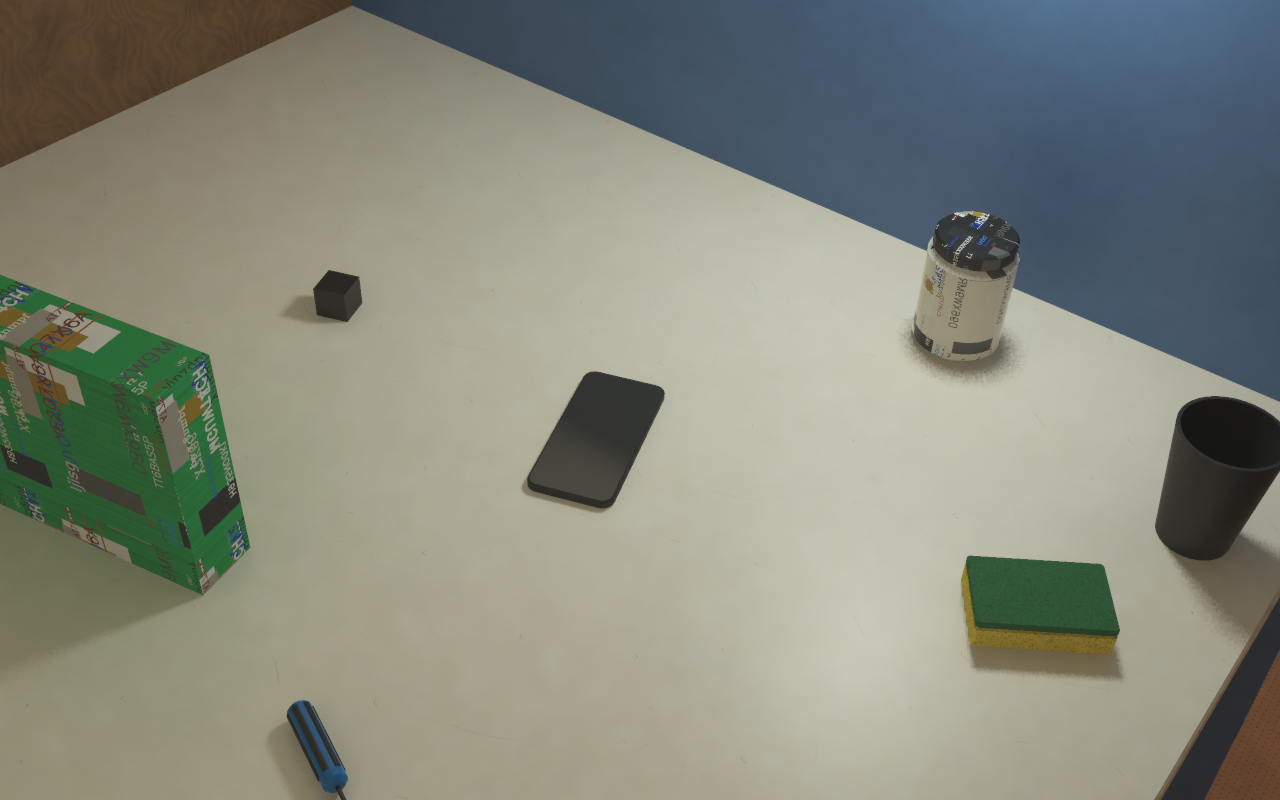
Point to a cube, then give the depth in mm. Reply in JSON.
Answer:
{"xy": [337, 295], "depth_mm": 1266}

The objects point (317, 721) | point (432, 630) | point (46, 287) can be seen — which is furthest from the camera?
point (46, 287)

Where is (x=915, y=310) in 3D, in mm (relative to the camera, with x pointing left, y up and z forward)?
(-244, 79, 1281)

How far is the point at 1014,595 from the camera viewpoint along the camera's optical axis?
1.028 metres

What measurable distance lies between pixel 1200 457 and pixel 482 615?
525 millimetres

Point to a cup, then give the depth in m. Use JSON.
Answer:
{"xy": [1212, 488], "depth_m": 1.039}

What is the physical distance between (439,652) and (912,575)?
1.157 feet

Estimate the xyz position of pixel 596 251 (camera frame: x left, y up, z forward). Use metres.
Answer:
(0.041, 0.142, 1.377)

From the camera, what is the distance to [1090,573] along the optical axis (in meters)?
1.047

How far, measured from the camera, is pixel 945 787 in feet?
3.074

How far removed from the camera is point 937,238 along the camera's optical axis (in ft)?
3.984

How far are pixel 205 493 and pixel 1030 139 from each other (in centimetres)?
75.2

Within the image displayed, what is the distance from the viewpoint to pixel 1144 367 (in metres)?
1.270

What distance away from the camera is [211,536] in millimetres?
1025

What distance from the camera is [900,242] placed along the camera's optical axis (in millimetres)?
1404

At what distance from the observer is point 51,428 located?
99.8cm

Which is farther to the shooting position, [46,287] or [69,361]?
[46,287]

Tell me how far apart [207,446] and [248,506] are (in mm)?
133

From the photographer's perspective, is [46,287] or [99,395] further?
[46,287]
